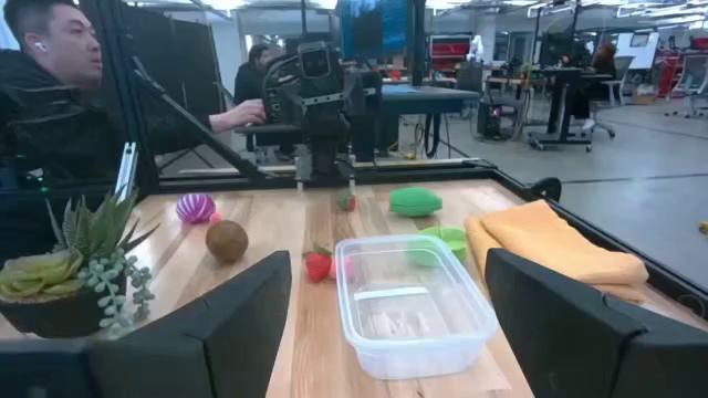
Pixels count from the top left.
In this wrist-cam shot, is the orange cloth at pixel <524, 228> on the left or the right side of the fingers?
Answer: right
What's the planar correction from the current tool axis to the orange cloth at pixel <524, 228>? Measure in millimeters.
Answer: 216 millimetres right, then 145 millimetres down
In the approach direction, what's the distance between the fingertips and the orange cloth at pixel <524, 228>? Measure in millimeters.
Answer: about 343 millimetres
